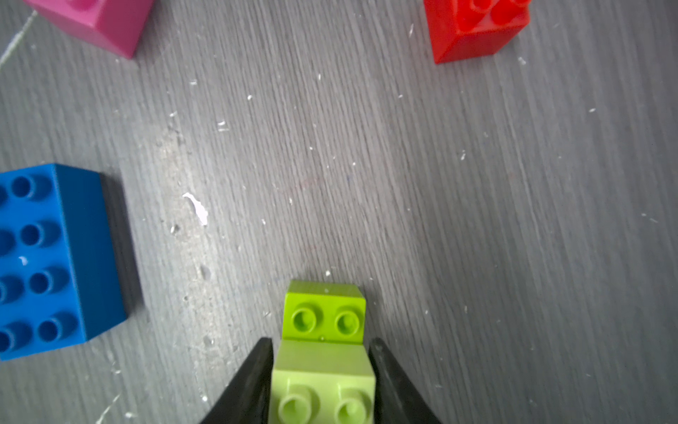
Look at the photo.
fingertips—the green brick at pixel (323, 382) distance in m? 0.024 m.
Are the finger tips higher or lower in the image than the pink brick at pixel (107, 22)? Lower.
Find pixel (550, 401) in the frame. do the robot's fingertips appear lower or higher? Higher.
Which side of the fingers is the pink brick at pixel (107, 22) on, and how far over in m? Left 0.088 m.
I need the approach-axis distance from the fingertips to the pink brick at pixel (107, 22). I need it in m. 0.051 m.
